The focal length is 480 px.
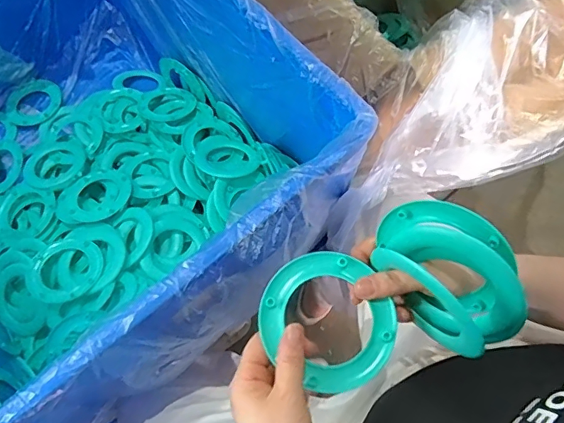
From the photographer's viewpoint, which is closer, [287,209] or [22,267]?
[287,209]

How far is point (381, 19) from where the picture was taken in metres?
1.10

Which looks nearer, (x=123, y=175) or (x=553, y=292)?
(x=553, y=292)

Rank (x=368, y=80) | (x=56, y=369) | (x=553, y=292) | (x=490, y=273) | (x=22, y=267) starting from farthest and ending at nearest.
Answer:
(x=22, y=267), (x=368, y=80), (x=56, y=369), (x=553, y=292), (x=490, y=273)

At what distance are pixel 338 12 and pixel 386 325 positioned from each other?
451mm

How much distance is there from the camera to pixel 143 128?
91.0 centimetres

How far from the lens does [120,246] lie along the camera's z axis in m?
0.72

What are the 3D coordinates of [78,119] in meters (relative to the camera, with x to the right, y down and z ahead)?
(-0.379, -0.171, 0.887)

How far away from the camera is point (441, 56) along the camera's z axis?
601 millimetres

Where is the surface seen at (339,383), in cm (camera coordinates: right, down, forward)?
(4.4, 13.1, 36.3)

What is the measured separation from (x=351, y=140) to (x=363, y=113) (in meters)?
0.04

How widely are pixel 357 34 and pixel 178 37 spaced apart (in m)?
0.33

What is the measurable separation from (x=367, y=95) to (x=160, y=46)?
0.48m

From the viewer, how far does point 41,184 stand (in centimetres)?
81.1

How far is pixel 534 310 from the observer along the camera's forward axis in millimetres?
391

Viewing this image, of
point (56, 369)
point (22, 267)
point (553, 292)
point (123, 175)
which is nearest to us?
point (553, 292)

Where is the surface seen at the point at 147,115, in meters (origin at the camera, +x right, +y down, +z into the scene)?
(-0.242, -0.173, 0.858)

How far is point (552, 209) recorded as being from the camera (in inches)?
47.24

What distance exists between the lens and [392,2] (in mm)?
1066

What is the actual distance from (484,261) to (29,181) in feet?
2.51

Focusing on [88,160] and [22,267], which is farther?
[88,160]

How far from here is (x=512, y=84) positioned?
637mm

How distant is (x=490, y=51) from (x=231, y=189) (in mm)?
414
